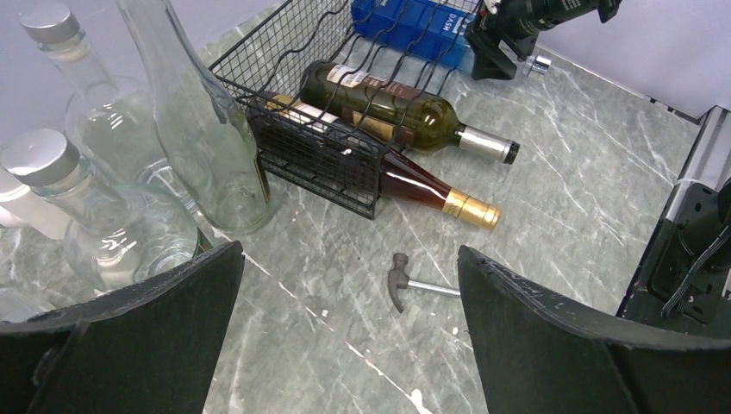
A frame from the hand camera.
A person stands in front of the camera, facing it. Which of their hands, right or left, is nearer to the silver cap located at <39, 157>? right
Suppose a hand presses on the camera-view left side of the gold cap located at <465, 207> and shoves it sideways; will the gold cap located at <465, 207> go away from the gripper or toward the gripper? away from the gripper
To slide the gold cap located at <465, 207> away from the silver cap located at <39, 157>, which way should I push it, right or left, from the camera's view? right
